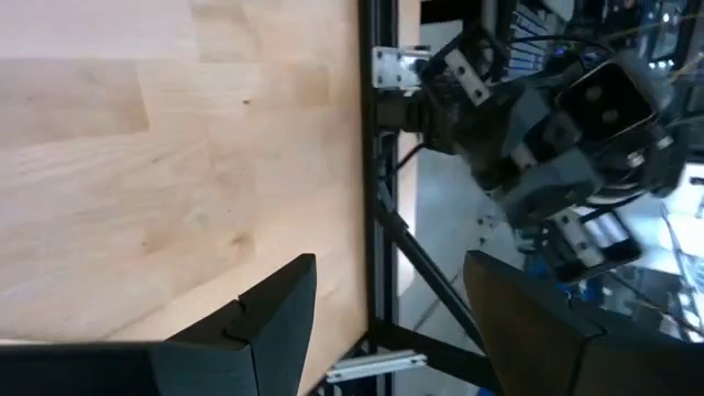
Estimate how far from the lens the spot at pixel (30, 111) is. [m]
Roughly 0.201 m.
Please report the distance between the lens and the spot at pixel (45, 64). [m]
It's about 0.204 m away.
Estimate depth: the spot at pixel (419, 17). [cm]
Close to 56.2 cm.
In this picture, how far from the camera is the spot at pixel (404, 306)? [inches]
24.7 in or so.
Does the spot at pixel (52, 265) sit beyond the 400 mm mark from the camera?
No
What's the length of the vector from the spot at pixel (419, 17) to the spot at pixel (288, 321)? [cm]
About 59.2 cm, straight-line.
